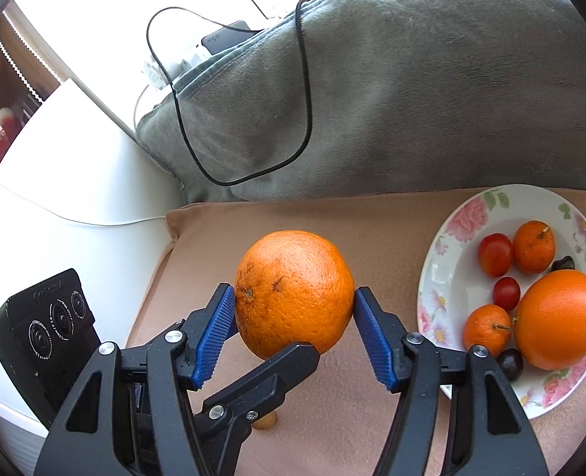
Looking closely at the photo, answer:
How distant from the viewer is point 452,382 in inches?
2.32

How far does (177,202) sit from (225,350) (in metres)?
0.304

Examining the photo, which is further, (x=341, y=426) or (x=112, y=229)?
(x=112, y=229)

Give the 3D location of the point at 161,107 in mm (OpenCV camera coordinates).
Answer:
(-182, -179, 260)

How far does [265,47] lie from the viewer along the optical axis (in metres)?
0.140

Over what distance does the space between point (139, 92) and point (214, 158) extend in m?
0.244

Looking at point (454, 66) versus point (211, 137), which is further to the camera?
point (211, 137)

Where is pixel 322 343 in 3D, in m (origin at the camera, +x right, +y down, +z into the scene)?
(0.013, 0.047, 0.100)

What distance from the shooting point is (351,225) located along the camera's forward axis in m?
0.242

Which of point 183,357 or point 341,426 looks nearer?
point 183,357

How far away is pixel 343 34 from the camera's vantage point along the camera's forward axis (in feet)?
0.359

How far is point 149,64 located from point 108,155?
0.203m

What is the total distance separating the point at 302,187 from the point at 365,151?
0.087 meters

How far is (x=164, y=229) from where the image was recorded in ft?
1.353

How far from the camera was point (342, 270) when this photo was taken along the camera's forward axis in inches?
4.36

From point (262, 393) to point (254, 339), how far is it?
0.030 m

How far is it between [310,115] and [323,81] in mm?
30

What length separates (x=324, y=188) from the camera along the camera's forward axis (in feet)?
0.760

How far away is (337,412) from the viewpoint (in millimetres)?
156

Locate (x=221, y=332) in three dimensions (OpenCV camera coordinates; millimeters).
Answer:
(-30, 41, 95)

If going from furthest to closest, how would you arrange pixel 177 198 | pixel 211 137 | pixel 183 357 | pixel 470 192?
pixel 177 198 → pixel 211 137 → pixel 470 192 → pixel 183 357

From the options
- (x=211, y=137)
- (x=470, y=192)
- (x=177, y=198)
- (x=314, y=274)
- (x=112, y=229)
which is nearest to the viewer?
(x=314, y=274)

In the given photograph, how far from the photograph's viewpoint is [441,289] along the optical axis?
147 millimetres
